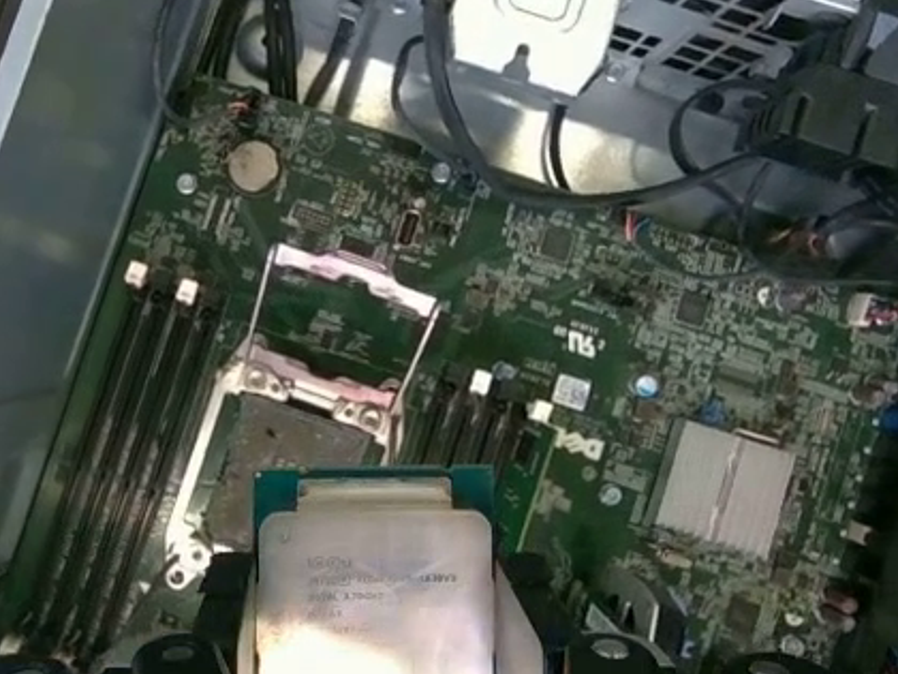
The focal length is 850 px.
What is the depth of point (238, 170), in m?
0.33
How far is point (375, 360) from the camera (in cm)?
33.0
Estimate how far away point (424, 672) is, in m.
0.15
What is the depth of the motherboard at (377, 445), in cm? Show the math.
Actual size ≈ 30.1 cm
Edges: (85, 350), (829, 593)
Size in pixels = √((829 − 85)² + (593 − 350)²) = 783 px
Distance = focal length × actual size / size in pixels = 850 × 30.1 / 783 = 32.7 cm
